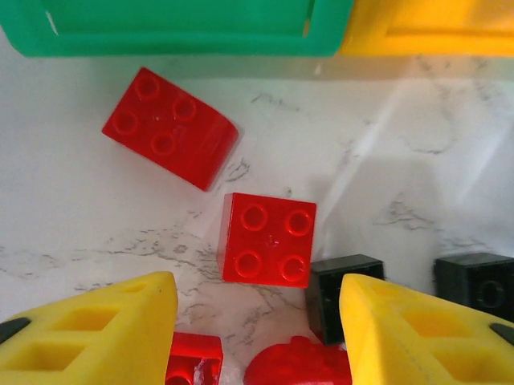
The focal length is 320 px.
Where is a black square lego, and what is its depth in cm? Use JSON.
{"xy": [322, 293], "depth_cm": 13.1}
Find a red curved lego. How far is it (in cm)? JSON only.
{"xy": [300, 361], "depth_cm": 13.1}
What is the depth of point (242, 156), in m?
0.150
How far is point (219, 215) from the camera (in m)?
0.148
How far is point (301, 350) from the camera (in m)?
0.138
